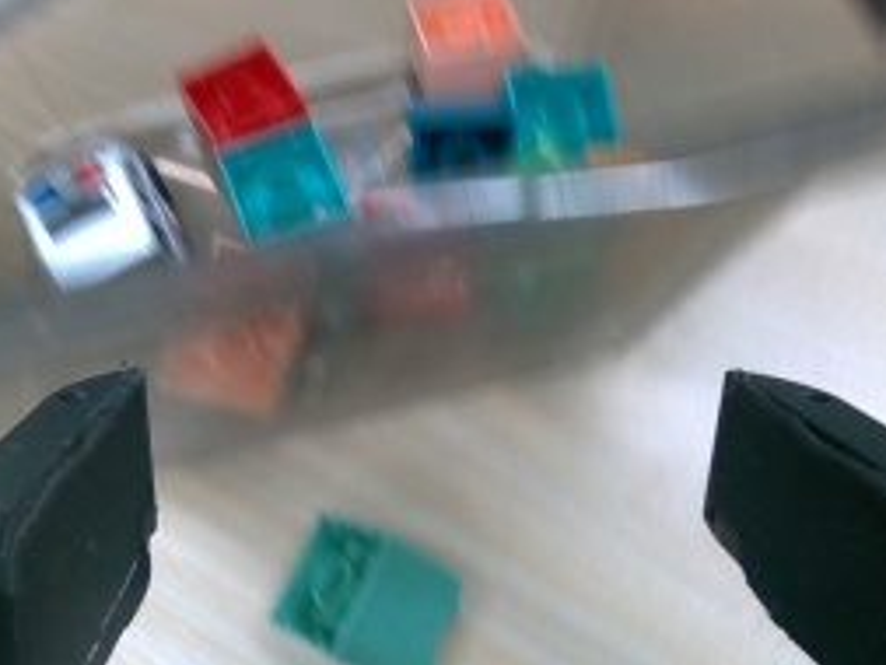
- Can you estimate how wide the teal block at pixel (372,596) actually is?
- 4.1 centimeters
- depth of the teal block at pixel (372,596)
- 17.8 centimeters
